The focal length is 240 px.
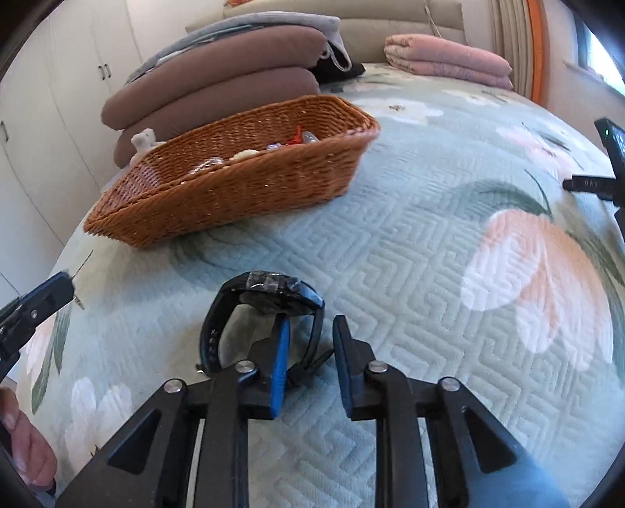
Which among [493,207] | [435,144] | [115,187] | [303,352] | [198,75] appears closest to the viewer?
[303,352]

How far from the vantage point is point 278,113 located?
264 mm

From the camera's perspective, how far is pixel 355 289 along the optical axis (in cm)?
14.4

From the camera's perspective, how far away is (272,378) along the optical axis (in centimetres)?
7.4

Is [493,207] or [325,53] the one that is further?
[325,53]

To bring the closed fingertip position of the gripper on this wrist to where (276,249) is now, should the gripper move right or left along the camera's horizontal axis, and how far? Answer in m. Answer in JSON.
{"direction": "left", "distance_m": 0.027}

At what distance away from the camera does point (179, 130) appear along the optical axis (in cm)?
46.8

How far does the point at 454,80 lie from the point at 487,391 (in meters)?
1.188

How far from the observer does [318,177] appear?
16.8 cm

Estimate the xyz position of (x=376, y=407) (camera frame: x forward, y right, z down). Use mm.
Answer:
(64, 21, 47)

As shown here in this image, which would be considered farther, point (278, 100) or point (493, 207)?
point (278, 100)

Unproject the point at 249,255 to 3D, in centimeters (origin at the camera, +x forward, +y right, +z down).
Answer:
(17.7, -4.7, -0.3)

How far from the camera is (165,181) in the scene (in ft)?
0.939

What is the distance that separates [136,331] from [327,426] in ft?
0.517

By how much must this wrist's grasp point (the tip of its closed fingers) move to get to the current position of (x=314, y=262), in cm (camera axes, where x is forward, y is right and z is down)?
(3.4, 0.1, -3.5)

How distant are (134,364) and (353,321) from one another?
0.161 meters

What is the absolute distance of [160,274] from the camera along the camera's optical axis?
0.598 ft

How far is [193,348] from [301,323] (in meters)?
0.072

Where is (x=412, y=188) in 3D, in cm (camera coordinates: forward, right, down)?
(19.8, 9.2, -6.4)

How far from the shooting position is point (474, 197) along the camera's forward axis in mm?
179

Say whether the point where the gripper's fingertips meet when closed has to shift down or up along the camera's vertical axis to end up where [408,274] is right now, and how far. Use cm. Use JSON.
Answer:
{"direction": "up", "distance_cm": 2.7}

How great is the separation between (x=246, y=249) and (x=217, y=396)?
13.3cm

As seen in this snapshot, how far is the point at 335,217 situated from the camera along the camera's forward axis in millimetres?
188

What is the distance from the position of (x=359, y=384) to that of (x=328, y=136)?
0.266m

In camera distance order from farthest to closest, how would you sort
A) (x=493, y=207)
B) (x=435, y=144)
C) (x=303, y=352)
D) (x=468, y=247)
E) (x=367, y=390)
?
(x=435, y=144) → (x=493, y=207) → (x=468, y=247) → (x=303, y=352) → (x=367, y=390)

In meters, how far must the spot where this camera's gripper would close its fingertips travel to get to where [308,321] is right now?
0.008

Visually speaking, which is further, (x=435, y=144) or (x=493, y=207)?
(x=435, y=144)
